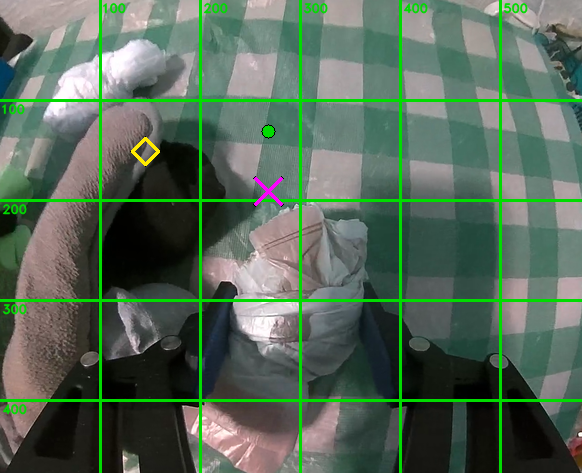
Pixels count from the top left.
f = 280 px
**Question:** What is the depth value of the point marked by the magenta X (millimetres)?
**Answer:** 157

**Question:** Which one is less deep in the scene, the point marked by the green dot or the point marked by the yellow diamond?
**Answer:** point marked by the yellow diamond

